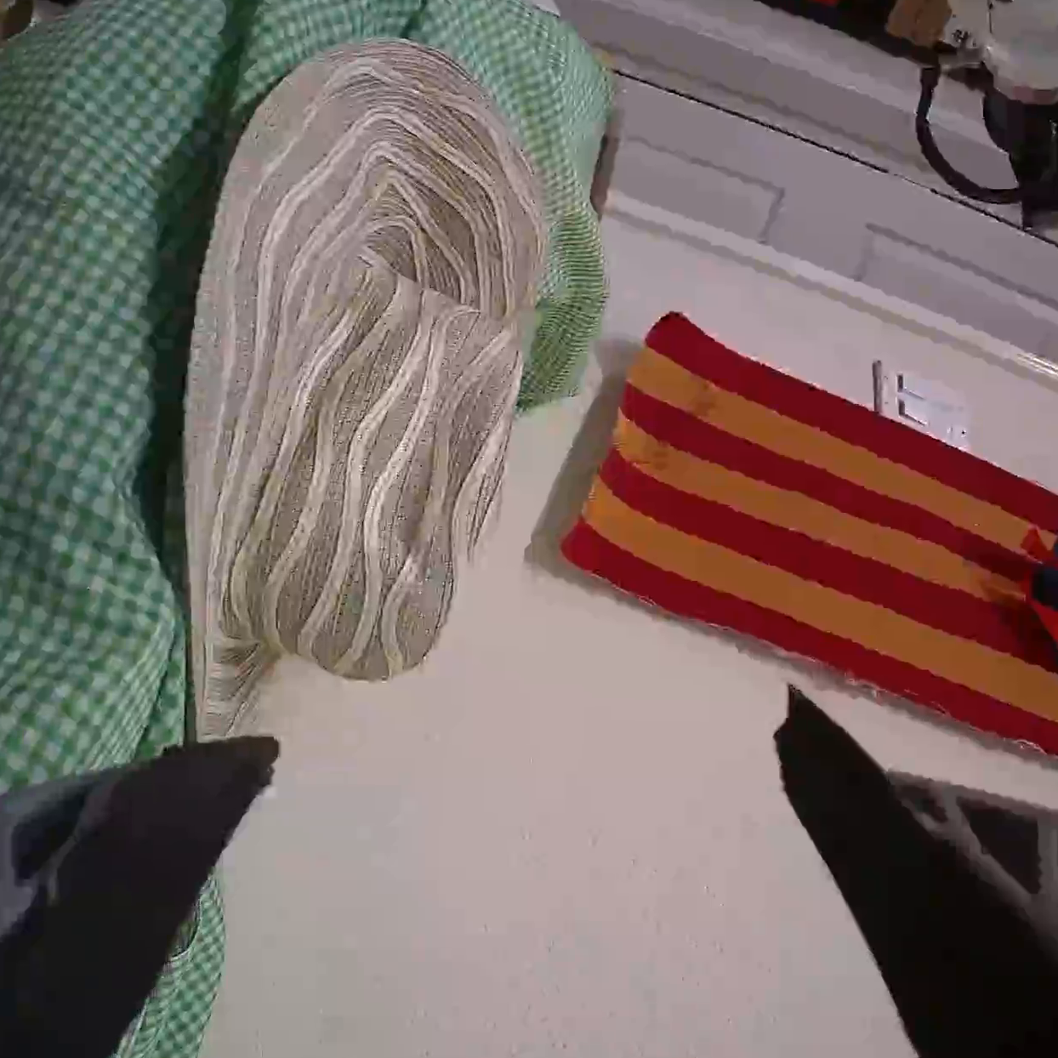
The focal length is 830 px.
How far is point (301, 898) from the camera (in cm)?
47.6
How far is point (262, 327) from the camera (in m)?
0.258
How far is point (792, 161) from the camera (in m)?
1.641
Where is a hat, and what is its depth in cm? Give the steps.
Position in the image: (364, 372)
Edges: (323, 667), (396, 40)
Apparent size = √((396 − 323)² + (667 − 40)²) = 631 px
Actual size ≈ 26.0 cm
Distance = focal length × actual size / apparent size = 830 × 26.0 / 631 = 34.2 cm
